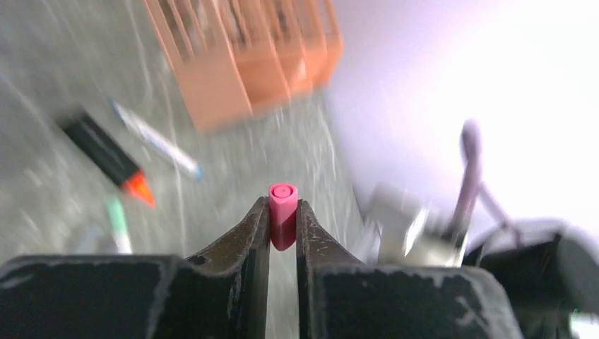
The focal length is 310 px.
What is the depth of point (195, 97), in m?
0.341
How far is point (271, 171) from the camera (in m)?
0.465
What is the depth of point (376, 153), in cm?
71.1
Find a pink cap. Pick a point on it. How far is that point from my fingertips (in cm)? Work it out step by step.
Where the fingertips would meet: pixel (286, 207), depth ≈ 14.9 cm
Pink cap: pixel (281, 191), depth ≈ 12.7 cm
Ahead = object depth − fingertip depth = 12.7 − 14.9 = -2.2 cm
Right of the fingertips ≈ -0.1 cm
Down from the fingertips ≈ -0.9 cm
Total distance = √(ahead² + right² + down²) = √((-2.2)² + (-0.1)² + (-0.9)²) = 2.4 cm
